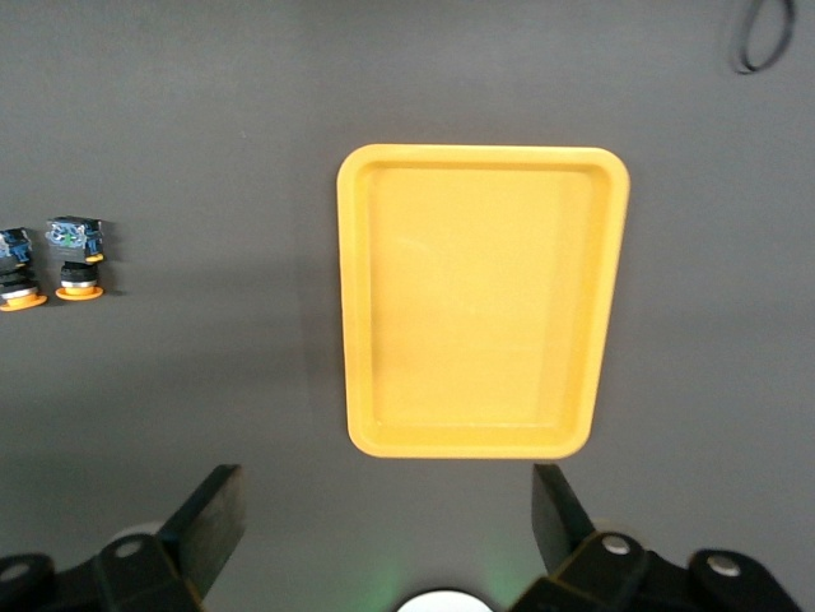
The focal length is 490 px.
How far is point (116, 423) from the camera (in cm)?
57.4
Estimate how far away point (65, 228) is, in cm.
46.7
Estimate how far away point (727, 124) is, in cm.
45.4
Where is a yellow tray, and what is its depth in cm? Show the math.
Location: (483, 301)
Endpoints: (340, 300), (611, 303)
Span in pixels = sqrt((611 - 340)^2 + (303 - 300)^2) = 271 px
Physical span ≈ 26.9 cm
Distance from the camera = focal length * physical span / span in pixels = 490 * 26.9 / 271 = 48.6 cm
